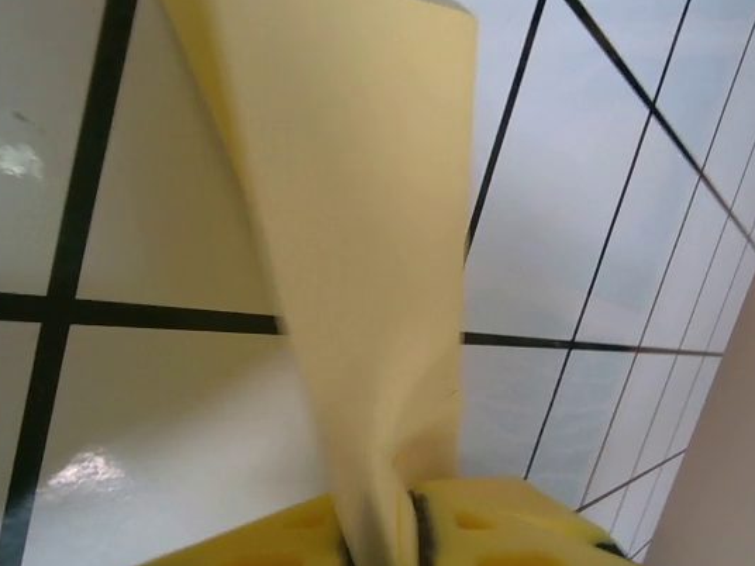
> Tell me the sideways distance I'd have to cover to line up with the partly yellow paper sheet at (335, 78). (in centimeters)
Left: 1.0 centimeters
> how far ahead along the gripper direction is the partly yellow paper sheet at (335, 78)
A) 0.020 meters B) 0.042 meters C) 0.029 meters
B)
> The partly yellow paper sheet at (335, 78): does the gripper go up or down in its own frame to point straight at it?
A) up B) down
A)
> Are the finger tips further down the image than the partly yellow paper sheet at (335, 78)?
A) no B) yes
B)
